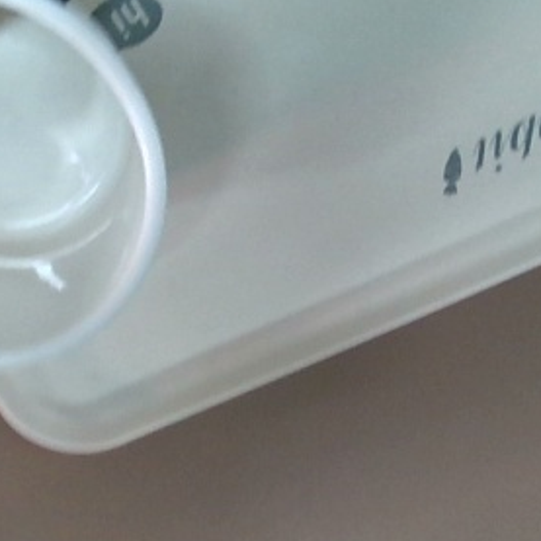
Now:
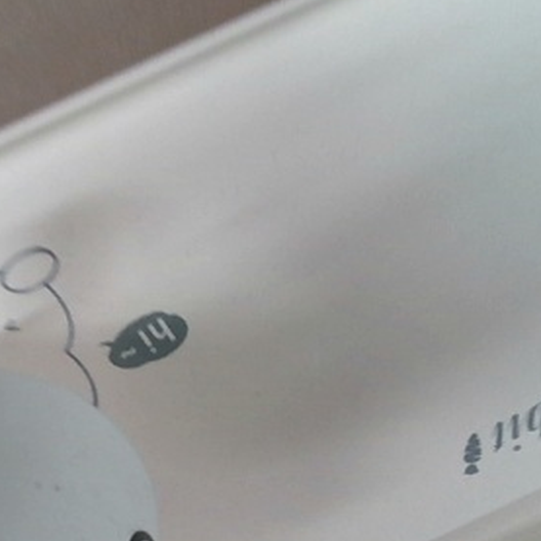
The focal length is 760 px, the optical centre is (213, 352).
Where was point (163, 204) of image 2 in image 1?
out of view
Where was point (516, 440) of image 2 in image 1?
[498, 159]
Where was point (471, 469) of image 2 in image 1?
[450, 189]
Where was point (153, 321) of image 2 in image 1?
[127, 1]
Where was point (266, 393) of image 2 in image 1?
[244, 92]
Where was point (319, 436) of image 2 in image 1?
[297, 143]
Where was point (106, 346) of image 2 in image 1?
hidden
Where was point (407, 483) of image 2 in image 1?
[384, 200]
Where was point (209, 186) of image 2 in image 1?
out of view
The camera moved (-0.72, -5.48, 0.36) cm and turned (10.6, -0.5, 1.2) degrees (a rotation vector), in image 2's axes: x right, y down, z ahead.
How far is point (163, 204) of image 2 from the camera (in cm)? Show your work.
Same point in image 1: out of view, so can't triangulate
Depth by eye ≈ 24.2 cm
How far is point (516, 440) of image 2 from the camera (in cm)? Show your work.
Same point in image 1: (498, 159)
Lens distortion: small
With the camera's turn undone = (498, 159) rotated by (-10.6, 0.5, -1.2) degrees = (494, 297)
Disparity in y = 297 - 440 = -143 px
Pixels from centre = 297 - 352 = -55 px
Depth = (focal length × move down - pixels from centre × move ahead) / disparity = (760 × (-5.48) - (-55) × 0.36) / (-143) = (-4164.8 - (-19.8)) / (-143) = -4145 / (-143) = 29.0 cm
